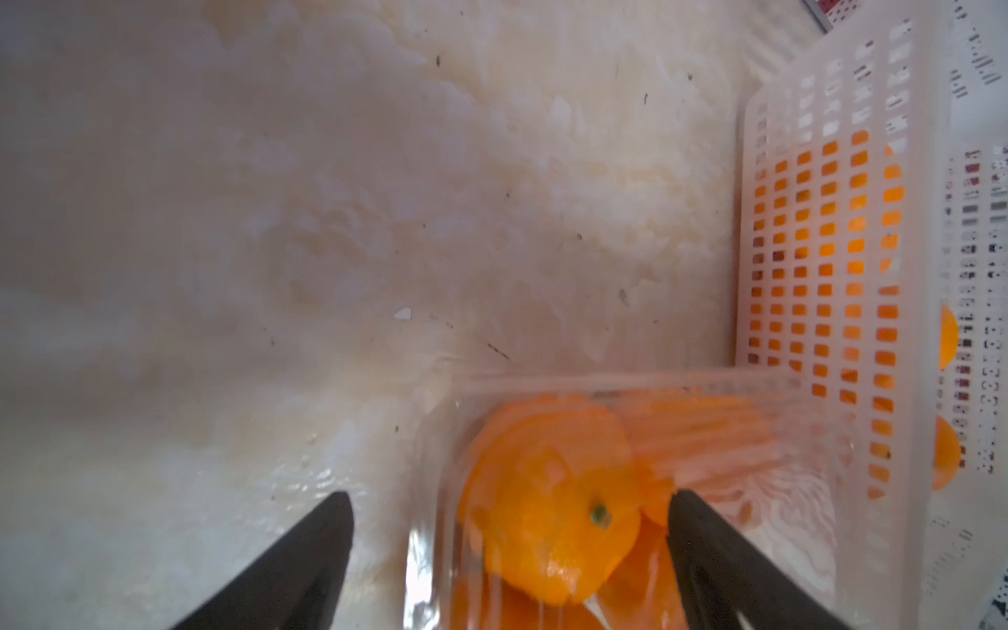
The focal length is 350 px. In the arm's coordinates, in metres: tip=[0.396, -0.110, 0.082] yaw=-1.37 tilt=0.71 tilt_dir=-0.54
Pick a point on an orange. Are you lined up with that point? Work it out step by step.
Orange: pixel (554, 489)
Spot straight below the gripper: (432, 440)
Error right in the picture ~ 0.026 m
Error up in the picture ~ -0.004 m
Picture right, in the arm's axes = (cos(yaw), sin(yaw)) = (cos(-1.37), sin(-1.37)) = (0.199, -0.980)
Picture up, in the arm's axes = (-sin(yaw), cos(yaw)) = (0.980, 0.199)
Move = error right * picture right + error up * picture up = 0.026 * (0.199, -0.980) + (-0.004) * (0.980, 0.199) = (0.001, -0.026) m
Goal = tip + move = (0.396, -0.110) + (0.001, -0.026) = (0.397, -0.136) m
Length of the move = sqrt(0.001**2 + (-0.026)**2) = 0.026 m
Lined up (within 0.02 m)? 0.026 >= 0.02, so no
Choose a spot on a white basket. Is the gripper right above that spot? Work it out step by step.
White basket: pixel (873, 230)
Spot straight below the gripper: (432, 440)
Error right in the picture ~ 0.195 m
Error up in the picture ~ 0.091 m
Picture right, in the arm's axes = (cos(yaw), sin(yaw)) = (cos(-1.37), sin(-1.37)) = (0.199, -0.980)
Picture up, in the arm's axes = (-sin(yaw), cos(yaw)) = (0.980, 0.199)
Move = error right * picture right + error up * picture up = 0.195 * (0.199, -0.980) + 0.091 * (0.980, 0.199) = (0.128, -0.173) m
Goal = tip + move = (0.396, -0.110) + (0.128, -0.173) = (0.524, -0.283) m
Length of the move = sqrt(0.128**2 + (-0.173)**2) = 0.215 m
Lined up (within 0.02 m)? 0.215 >= 0.02, so no
